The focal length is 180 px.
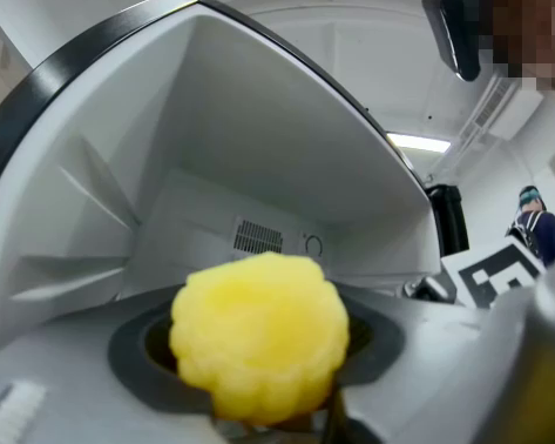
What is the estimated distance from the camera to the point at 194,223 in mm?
237

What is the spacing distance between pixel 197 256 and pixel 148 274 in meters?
0.070

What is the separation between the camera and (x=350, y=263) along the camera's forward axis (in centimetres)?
34.6

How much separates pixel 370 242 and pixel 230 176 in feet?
0.909

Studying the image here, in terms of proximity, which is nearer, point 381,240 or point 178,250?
point 178,250

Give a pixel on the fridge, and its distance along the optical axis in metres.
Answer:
(230, 154), 0.192 metres

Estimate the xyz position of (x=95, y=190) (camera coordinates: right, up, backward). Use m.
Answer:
(-0.079, 0.011, -0.053)

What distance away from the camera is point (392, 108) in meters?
2.035

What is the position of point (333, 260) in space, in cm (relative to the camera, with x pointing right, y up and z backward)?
(12.1, -8.3, -37.9)

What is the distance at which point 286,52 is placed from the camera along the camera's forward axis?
9.0 cm

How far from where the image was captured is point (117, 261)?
12.4cm

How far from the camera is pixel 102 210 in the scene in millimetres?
66

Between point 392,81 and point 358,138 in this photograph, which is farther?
point 392,81

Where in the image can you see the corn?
(258, 335)

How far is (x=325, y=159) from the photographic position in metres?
0.186

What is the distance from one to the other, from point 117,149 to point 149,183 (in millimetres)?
98

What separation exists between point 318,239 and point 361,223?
9.3 centimetres

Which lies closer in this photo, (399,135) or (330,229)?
(330,229)

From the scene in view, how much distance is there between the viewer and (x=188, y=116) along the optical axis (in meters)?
0.136
